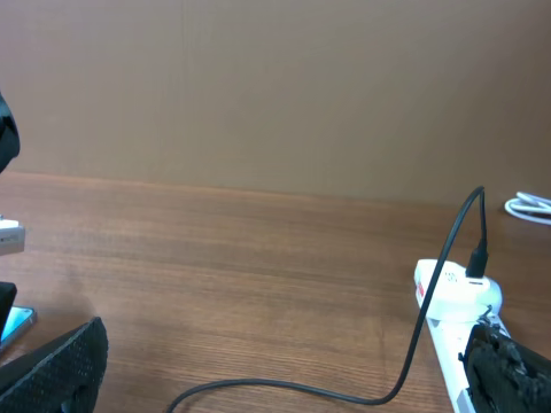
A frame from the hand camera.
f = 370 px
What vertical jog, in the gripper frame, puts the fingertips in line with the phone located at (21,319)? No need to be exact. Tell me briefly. The gripper should go 16 centimetres down.
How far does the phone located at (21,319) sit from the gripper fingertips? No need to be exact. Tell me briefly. About 35 centimetres straight-line.
